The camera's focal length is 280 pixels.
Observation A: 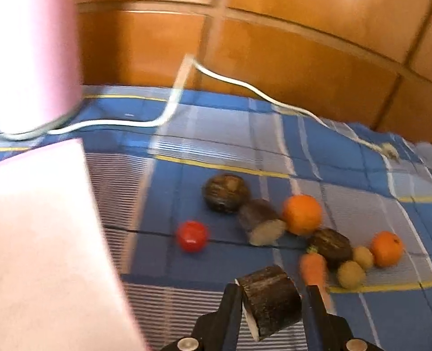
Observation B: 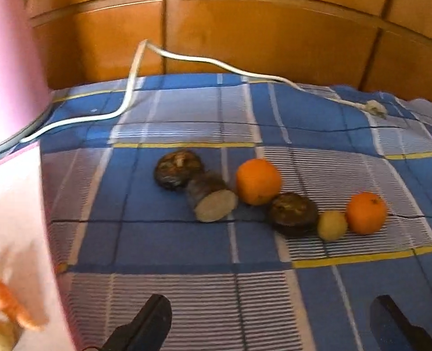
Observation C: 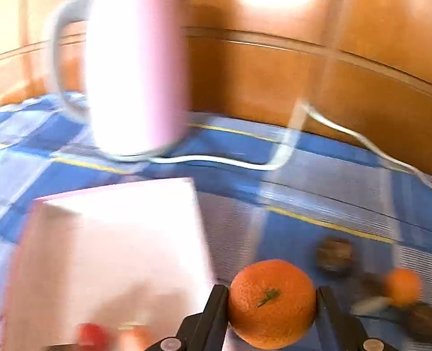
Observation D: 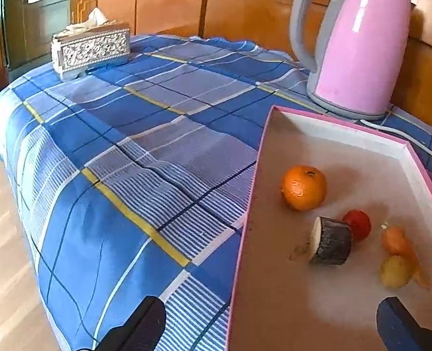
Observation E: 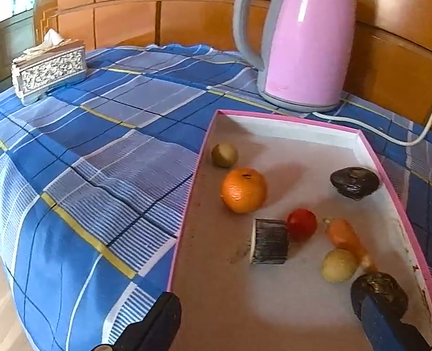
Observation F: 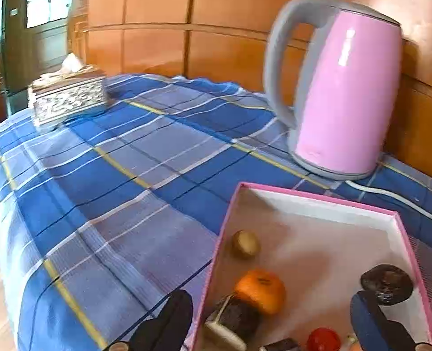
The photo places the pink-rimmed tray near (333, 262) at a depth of 24 cm.
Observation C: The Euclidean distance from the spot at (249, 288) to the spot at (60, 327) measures 19 cm.
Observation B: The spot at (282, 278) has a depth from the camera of 19 cm.
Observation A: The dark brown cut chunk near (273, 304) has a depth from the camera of 11 cm.
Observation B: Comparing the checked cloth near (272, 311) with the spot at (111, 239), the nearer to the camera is the checked cloth near (272, 311).
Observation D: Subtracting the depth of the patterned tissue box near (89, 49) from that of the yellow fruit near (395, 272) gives -34 cm.
